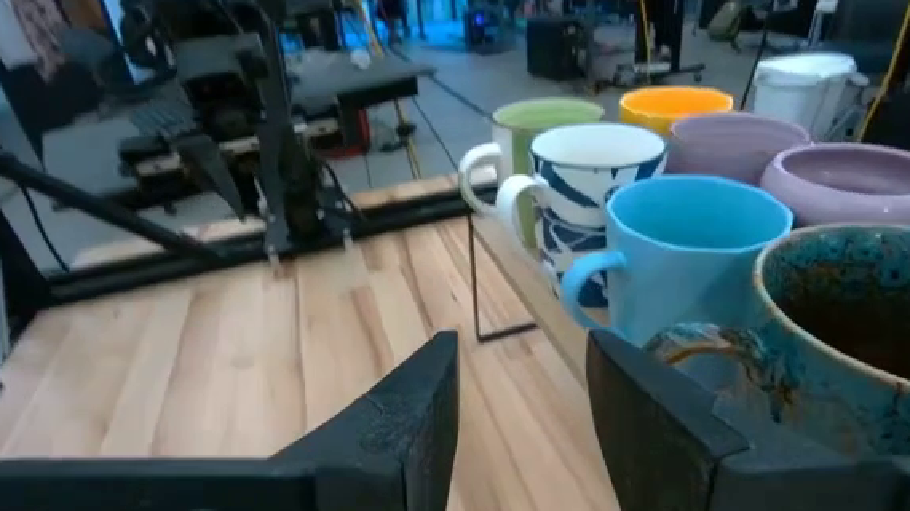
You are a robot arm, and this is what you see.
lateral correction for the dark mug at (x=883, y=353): right
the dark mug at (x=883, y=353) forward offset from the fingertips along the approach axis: 9.3 cm
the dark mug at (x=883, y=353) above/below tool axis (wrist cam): 5.7 cm down
